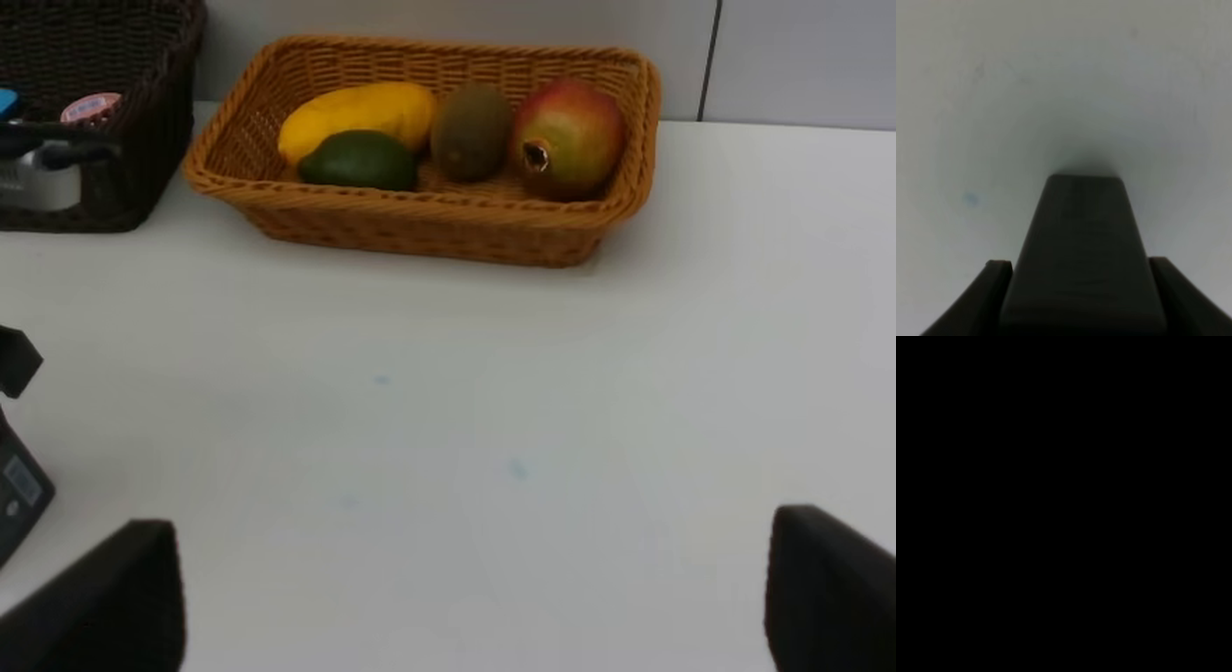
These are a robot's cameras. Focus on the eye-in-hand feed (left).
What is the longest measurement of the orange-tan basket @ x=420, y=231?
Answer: About 299 millimetres
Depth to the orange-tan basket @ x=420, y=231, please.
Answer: About 546 millimetres
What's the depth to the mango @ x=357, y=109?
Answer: About 608 millimetres
